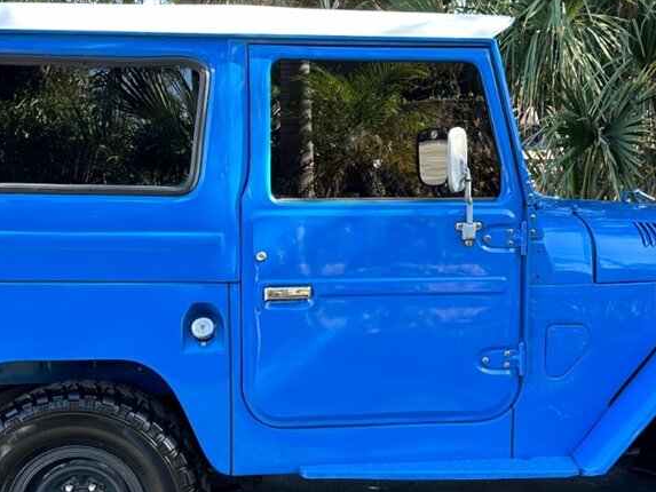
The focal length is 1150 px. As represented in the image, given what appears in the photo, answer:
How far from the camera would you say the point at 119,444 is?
3995 millimetres

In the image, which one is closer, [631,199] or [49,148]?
[49,148]

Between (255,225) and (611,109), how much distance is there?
3881mm

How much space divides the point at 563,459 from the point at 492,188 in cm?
102

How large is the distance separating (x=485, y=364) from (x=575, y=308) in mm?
385

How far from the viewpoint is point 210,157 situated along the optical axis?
4016 millimetres

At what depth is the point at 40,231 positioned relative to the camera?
13.0ft

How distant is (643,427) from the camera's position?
3994 mm

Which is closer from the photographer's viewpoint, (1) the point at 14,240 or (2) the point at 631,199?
(1) the point at 14,240

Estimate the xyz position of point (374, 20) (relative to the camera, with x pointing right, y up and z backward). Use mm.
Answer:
(165, 793, -4066)

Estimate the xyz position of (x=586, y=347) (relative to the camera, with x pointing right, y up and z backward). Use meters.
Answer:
(0.94, -0.37, -4.17)

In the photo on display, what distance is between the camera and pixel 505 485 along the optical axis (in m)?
5.69

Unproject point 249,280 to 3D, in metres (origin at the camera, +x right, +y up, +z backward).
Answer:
(-0.27, -0.12, -4.00)

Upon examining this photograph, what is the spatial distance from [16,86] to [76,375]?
1048mm

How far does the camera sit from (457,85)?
4125 millimetres

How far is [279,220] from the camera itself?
4.00 metres

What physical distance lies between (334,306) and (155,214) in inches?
27.5

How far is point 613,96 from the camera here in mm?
7217

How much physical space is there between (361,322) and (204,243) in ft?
2.01

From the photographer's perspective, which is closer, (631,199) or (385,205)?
(385,205)

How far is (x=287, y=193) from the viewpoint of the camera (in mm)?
4041
